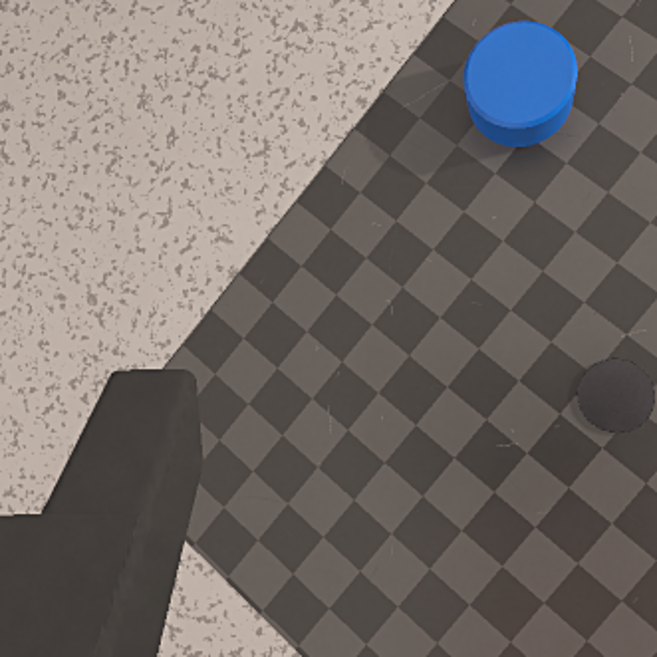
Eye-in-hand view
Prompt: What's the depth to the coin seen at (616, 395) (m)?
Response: ~0.262 meters

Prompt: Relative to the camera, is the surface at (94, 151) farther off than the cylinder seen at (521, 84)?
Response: yes

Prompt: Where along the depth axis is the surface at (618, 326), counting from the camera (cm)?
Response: ~26.5 centimeters

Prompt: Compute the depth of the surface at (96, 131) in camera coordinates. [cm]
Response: ~31.6 centimeters

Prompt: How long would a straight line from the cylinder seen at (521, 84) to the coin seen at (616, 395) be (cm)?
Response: ~10.5 centimeters

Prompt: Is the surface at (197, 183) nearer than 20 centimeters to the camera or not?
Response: no

